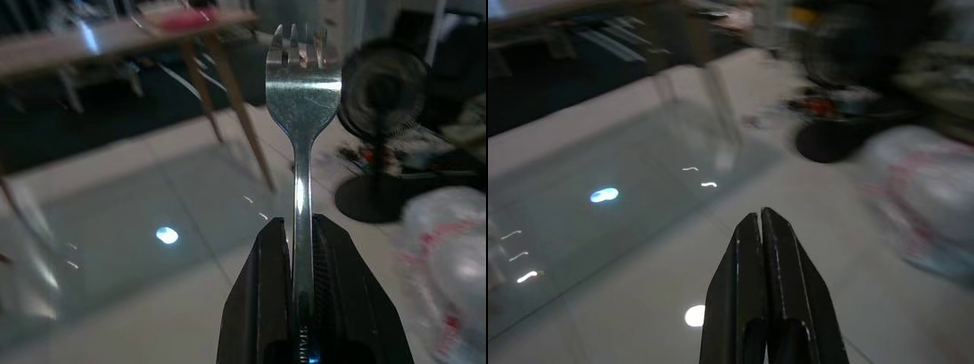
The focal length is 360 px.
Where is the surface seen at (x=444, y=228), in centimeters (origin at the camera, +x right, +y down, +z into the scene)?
(48.9, 11.2, 86.1)

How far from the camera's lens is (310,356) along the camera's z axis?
0.069 metres

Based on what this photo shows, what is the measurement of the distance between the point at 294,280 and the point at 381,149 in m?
1.247

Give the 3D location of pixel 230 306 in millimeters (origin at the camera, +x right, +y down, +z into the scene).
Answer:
(-3, 27, 78)

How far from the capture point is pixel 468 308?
0.748m

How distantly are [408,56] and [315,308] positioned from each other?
1.144 metres

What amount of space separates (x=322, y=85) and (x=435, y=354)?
0.936 m

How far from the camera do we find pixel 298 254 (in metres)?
0.079

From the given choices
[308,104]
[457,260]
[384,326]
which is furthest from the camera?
[457,260]

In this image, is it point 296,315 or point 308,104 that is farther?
point 308,104

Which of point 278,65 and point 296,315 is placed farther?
point 278,65

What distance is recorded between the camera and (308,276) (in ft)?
0.249

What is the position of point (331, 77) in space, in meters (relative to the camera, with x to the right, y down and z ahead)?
(0.030, -0.035, 0.121)

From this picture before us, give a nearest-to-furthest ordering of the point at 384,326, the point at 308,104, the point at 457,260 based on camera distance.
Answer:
the point at 384,326 < the point at 308,104 < the point at 457,260

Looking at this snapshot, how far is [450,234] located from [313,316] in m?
0.900

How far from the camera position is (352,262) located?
0.264 ft

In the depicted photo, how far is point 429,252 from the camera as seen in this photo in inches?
33.66

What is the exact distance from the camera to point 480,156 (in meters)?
0.909

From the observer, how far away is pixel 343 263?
80 mm

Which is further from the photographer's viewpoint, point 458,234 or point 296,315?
point 458,234

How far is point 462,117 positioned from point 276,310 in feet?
3.713

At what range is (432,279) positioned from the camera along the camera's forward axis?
0.861 m
